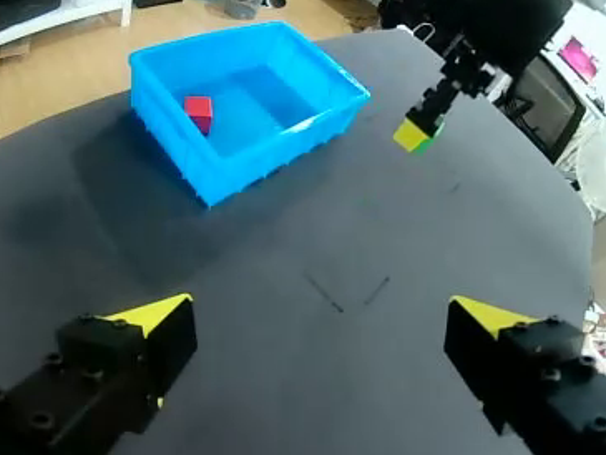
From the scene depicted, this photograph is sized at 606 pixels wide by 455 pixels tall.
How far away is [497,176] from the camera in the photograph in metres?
0.536

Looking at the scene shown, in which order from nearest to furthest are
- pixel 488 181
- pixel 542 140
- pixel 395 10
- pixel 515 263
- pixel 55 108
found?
pixel 515 263
pixel 488 181
pixel 55 108
pixel 542 140
pixel 395 10

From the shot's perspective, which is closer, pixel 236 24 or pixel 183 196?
pixel 183 196

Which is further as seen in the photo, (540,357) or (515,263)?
(515,263)

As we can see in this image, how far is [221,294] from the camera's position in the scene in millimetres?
280

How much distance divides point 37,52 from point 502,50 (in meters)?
1.804

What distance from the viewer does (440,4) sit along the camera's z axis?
0.185 meters

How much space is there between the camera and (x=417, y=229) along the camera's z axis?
399mm

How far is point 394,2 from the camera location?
5.305 feet

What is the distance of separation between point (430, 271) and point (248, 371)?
0.228 metres

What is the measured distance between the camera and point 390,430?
0.265 m

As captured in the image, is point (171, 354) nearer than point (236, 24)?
Yes

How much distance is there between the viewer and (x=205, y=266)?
288 mm

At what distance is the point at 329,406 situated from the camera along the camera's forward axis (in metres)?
0.261

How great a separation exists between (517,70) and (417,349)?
0.861 feet

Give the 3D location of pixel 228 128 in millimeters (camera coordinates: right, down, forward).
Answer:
(-84, -107, 370)

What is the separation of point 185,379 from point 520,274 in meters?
0.441

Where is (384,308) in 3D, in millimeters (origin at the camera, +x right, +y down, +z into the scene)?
(78, 80, 329)

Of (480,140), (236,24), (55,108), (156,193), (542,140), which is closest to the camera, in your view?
(156,193)

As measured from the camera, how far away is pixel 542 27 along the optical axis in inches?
6.12

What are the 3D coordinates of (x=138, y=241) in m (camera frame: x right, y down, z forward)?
(-0.140, 0.016, 0.277)

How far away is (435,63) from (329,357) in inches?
27.65

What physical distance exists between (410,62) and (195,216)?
579 millimetres
